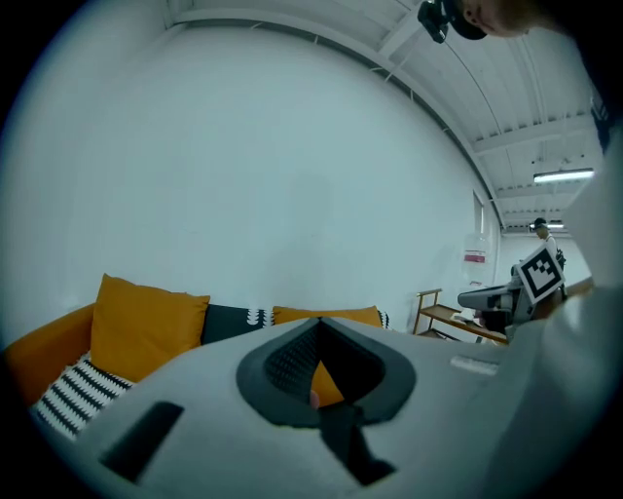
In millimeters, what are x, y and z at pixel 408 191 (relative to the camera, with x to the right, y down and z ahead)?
(704, -420, 971)

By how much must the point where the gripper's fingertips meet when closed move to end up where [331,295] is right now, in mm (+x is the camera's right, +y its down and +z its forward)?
(70, 191, 596)

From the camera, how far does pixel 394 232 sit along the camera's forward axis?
0.88 m

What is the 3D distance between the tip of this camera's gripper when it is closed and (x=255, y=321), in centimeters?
54.9

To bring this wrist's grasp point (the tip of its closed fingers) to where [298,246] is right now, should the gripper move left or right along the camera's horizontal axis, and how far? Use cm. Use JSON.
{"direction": "left", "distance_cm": 8.7}

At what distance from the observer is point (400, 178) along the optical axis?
95.0 centimetres

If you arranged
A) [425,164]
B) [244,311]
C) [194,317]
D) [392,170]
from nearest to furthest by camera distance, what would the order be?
[194,317]
[244,311]
[392,170]
[425,164]

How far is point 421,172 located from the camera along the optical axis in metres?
1.08

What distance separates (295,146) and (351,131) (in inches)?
17.65

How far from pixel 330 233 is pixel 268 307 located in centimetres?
44.9

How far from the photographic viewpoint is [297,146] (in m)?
0.69

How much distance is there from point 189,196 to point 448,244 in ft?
6.59

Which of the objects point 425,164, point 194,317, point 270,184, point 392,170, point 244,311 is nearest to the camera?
point 194,317

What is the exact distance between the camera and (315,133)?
0.73m

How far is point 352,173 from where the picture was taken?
2.605ft

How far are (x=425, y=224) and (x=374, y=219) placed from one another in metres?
0.59

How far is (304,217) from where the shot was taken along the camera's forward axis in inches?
26.57

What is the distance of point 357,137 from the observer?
834 mm

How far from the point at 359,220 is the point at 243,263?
620 mm

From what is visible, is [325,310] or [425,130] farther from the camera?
[425,130]

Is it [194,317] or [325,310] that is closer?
[194,317]

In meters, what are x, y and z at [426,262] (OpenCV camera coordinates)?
(0.892, 0.129, 1.013)

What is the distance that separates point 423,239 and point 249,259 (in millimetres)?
1214

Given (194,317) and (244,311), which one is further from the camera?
(244,311)

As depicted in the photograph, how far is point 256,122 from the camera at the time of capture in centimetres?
61.3

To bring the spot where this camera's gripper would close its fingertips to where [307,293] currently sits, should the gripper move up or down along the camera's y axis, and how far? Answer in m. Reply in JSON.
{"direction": "down", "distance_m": 0.166}

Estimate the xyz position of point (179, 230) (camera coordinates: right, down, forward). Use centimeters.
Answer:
(-58.3, -6.9, 49.5)
